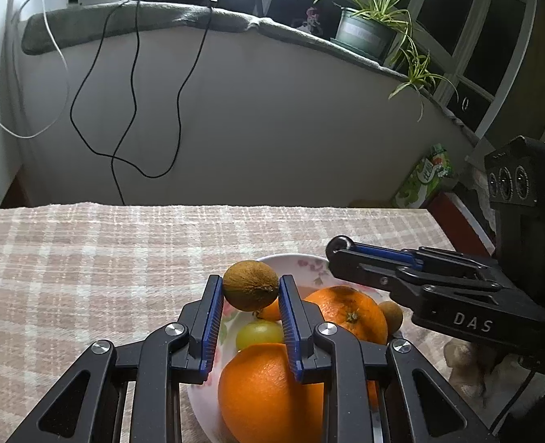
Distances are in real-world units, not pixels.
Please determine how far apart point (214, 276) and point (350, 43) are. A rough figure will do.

They're about 627 millimetres apart.

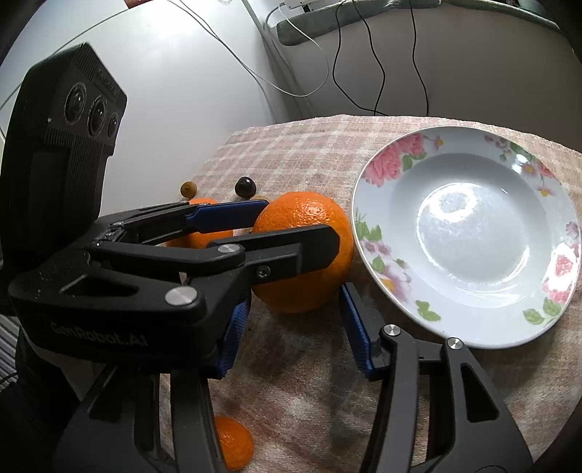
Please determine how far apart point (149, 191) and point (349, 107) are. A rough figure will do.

They're about 509 millimetres apart.

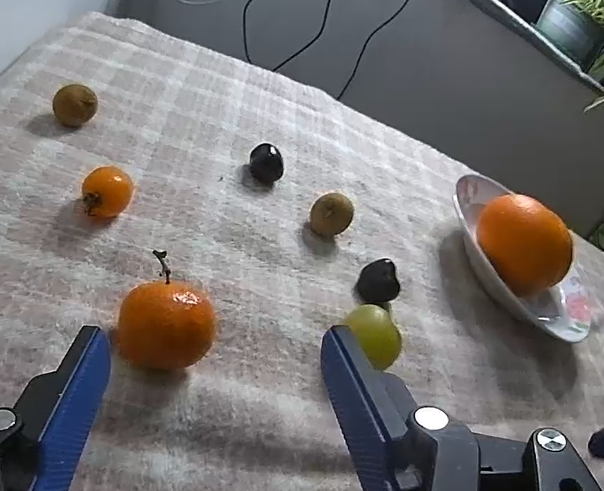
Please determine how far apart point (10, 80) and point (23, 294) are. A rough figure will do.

They're about 175 millimetres apart.

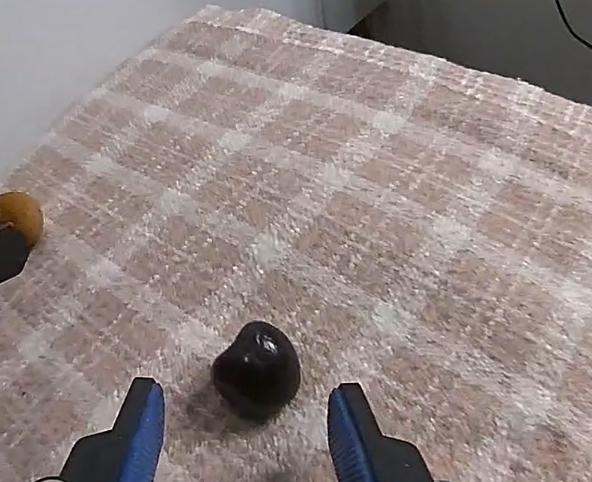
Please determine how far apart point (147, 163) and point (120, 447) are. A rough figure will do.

They're about 149 millimetres apart.

